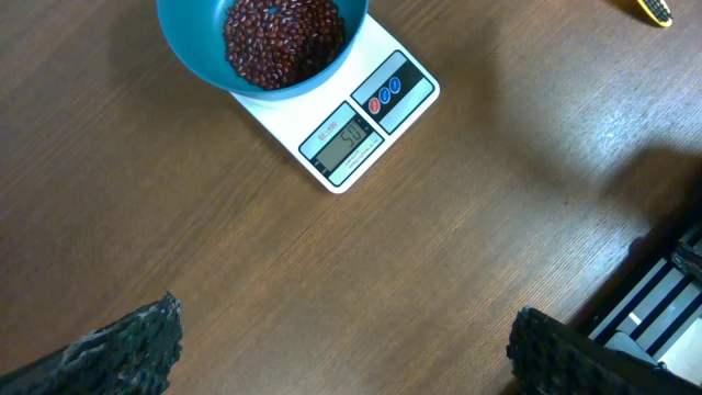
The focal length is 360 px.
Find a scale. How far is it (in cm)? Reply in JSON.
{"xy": [337, 125], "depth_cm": 34.9}
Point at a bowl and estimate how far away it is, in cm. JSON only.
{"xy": [191, 18], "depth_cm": 30.5}
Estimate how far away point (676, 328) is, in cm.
33.1
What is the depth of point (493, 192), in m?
0.361
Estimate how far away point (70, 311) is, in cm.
36.2
